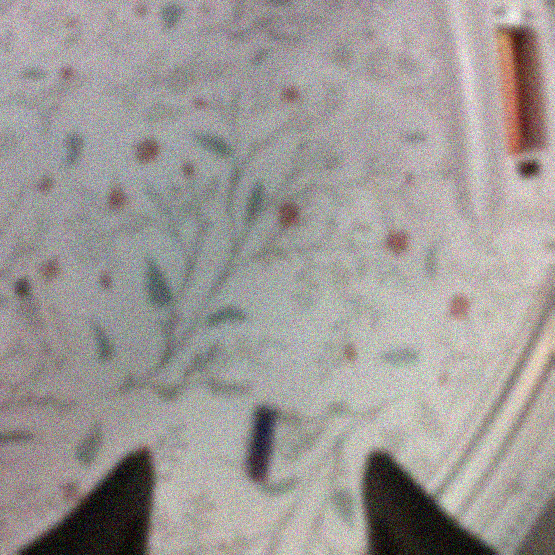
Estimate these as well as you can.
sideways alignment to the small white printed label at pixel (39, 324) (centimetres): left 12.7
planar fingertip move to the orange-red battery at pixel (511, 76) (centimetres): right 8.6, up 10.3
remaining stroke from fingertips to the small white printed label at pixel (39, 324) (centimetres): 10.9
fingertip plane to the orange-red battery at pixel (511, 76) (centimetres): 6.0
